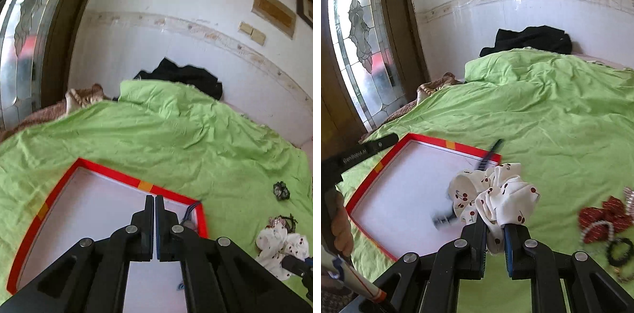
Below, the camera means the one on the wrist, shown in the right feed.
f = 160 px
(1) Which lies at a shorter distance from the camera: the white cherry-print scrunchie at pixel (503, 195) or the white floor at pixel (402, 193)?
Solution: the white cherry-print scrunchie
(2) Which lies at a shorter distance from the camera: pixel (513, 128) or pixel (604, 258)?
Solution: pixel (604, 258)
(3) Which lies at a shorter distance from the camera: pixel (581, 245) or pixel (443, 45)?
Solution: pixel (581, 245)
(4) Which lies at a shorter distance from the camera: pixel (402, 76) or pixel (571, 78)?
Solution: pixel (571, 78)
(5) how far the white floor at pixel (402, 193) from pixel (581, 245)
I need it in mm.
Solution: approx. 343 millimetres
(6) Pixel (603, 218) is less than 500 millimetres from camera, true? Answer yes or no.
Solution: yes
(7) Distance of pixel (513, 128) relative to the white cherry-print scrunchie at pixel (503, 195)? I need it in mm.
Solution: approx. 349 millimetres
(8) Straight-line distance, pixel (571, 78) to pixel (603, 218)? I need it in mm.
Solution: approx. 434 millimetres
